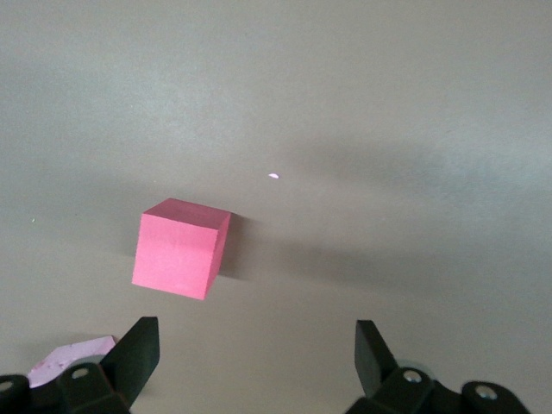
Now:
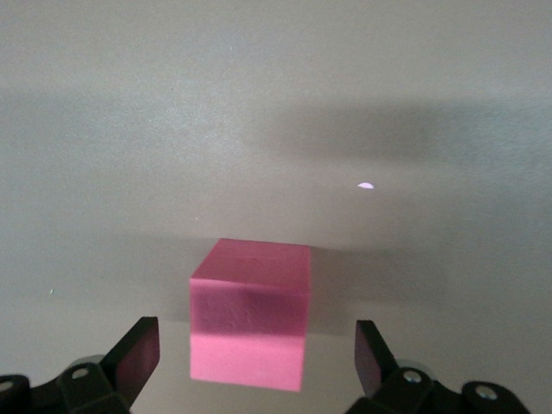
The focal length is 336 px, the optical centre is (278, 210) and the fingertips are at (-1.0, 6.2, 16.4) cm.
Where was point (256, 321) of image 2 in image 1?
[182, 249]
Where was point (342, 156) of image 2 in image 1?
[261, 153]
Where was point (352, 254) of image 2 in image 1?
[258, 222]
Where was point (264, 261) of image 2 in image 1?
[195, 214]
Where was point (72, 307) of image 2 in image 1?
[47, 235]
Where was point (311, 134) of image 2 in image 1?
[242, 135]
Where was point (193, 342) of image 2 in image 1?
[137, 258]
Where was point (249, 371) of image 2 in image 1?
[172, 283]
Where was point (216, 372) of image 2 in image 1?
[149, 280]
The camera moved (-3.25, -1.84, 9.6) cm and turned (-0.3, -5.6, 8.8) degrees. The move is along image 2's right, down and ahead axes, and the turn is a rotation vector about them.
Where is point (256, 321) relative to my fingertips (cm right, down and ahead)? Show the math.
Same point in image 1: (182, 249)
Lens distortion: small
Corrected for the turn = (182, 249) rotated by (0.3, 5.6, -8.8) degrees = (223, 258)
Disparity in y = 258 - 321 = -63 px
Pixels from centre = 258 - 210 = 48 px
Depth = (focal length * move down - pixels from centre * move ahead) / disparity = (336 * (-1.84) - 48 * 9.6) / (-63) = (-618.24 - 460.8) / (-63) = -1079.04 / (-63) = 17.1 cm
Right of the camera = (x - centre x) * depth / focal length = (256 - 278) * 17.1 / 336 = -1.1 cm
Down from the camera = (y - centre y) * depth / focal length = (321 - 210) * 17.1 / 336 = 5.6 cm
Offset = (right, down, depth) - fingertips = (-1.1, 5.6, 17.1) - (-1.0, 6.2, 16.4) = (-0.1, -0.6, 0.7) cm
Between the fingers? maybe
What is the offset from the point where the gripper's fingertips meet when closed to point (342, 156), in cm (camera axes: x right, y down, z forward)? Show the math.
Same point in image 1: (261, 153)
Lens distortion: small
Corrected for the turn = (261, 153) rotated by (0.3, 5.6, -8.8) degrees = (285, 152)
Disparity in x = 285 - 342 = -57 px
Pixels from centre = 285 - 278 = 7 px
Depth = (focal length * move right - pixels from centre * move ahead) / disparity = (336 * (-3.25) - 7 * 9.6) / (-57) = (-1092 - 67.2) / (-57) = -1159.2 / (-57) = 20.3 cm
Right of the camera = (x - centre x) * depth / focal length = (342 - 278) * 20.3 / 336 = 3.9 cm
Down from the camera = (y - centre y) * depth / focal length = (156 - 210) * 20.3 / 336 = -3.3 cm
Offset = (right, down, depth) - fingertips = (3.9, -3.3, 20.3) - (-1.0, 6.2, 16.4) = (4.9, -9.5, 3.9) cm
Between the fingers? no
